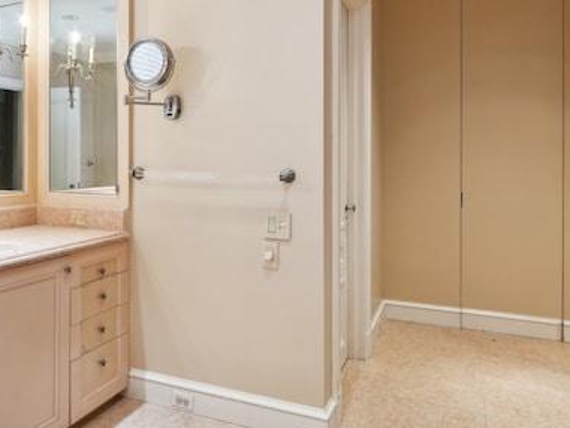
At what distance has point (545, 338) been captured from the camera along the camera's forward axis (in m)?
3.79

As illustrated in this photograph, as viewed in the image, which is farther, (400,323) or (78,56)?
(400,323)

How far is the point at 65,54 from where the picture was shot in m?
2.57

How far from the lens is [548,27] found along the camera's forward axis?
142 inches

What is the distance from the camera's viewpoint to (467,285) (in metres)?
3.94

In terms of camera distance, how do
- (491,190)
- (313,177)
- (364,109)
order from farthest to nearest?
(491,190) → (364,109) → (313,177)

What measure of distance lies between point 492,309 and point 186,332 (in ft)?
8.22

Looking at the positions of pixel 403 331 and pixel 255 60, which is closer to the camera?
pixel 255 60

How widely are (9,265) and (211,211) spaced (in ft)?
3.10

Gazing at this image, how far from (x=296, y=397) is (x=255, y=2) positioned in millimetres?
1836

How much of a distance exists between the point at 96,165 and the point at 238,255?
0.97m

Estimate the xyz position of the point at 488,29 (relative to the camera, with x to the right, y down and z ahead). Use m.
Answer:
(1.50, -1.39, 3.71)

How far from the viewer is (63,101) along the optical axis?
2.59 metres

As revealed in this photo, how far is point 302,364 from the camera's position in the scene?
2.27 meters

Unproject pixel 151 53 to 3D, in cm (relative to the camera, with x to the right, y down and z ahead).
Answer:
(-64, -78, 219)

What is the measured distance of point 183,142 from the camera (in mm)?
2360

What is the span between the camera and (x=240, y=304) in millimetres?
2344

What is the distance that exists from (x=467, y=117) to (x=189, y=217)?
96.6 inches

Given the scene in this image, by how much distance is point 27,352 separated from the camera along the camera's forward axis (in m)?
1.87

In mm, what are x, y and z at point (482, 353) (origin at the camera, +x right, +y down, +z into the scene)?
(1274, 906, 3467)

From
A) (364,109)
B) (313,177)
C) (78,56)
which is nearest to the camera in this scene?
(313,177)

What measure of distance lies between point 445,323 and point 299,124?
2.49 m

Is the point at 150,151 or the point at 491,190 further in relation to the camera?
the point at 491,190
